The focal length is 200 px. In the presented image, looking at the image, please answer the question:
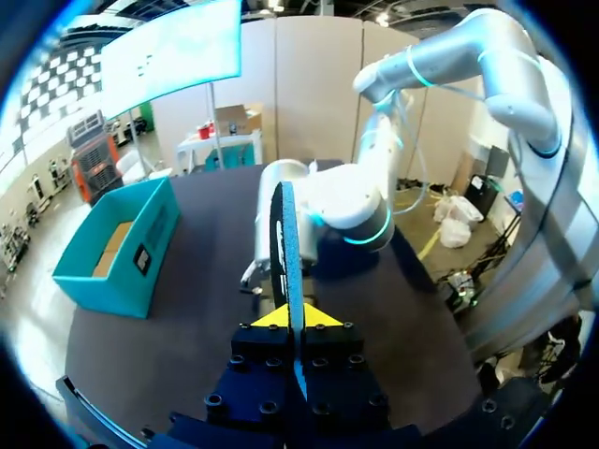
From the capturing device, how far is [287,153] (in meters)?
2.051

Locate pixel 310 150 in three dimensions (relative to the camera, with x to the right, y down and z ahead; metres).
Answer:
(0.131, -0.847, 2.008)

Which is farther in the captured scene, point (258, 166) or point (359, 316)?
point (258, 166)

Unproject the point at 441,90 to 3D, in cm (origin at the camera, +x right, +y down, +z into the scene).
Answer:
(161.2, -156.3, 135.7)

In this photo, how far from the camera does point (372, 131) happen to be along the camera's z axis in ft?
1.211

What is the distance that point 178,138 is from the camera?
1859mm

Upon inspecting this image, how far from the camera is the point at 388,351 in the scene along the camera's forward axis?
27.4cm

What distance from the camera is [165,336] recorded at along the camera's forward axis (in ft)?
0.911

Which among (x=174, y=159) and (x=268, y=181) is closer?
(x=268, y=181)

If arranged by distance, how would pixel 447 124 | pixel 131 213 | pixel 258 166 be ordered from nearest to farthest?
pixel 131 213 → pixel 258 166 → pixel 447 124

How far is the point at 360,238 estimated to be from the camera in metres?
0.310

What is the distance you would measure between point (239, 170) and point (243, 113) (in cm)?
84.2

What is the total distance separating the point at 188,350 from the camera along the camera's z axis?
267mm

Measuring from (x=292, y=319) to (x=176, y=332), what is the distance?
338 mm

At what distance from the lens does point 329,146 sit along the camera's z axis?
6.458 ft

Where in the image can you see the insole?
(285,243)

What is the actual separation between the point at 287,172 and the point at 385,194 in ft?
0.571

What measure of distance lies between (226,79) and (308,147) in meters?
1.152
